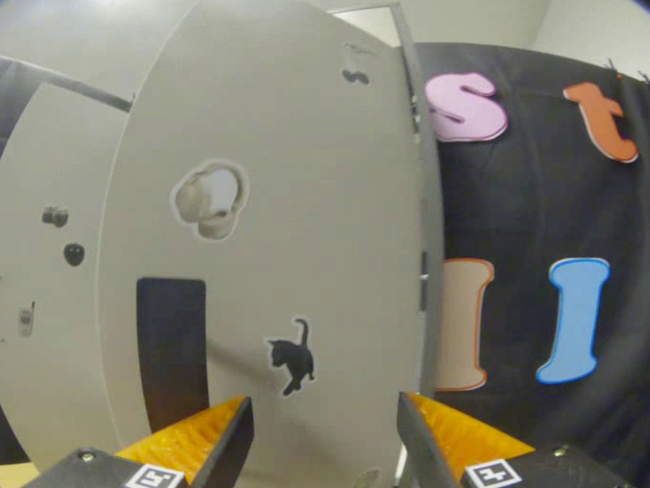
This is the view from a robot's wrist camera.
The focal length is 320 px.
I'm checking: the surface at (93,242) further than 20 centimetres from the camera?
Answer: yes
How much distance separates the camera from the surface at (449,61)? (in cm)
Answer: approx. 59.7 centimetres
At what distance from the camera does the surface at (391,190) appear? (in cm)
Answer: approx. 26.2 centimetres
